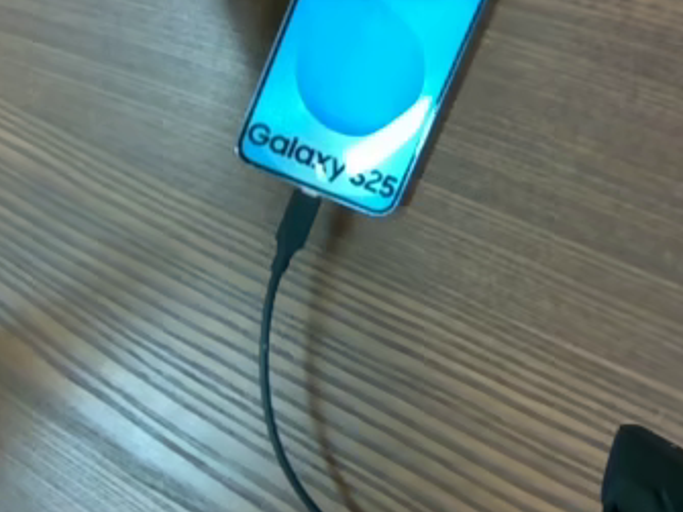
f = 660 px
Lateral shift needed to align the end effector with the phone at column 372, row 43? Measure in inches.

1.3 inches to the right.

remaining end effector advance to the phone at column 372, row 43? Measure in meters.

Approx. 0.204 meters.

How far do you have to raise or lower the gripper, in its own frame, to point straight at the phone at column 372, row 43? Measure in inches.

0.8 inches up.

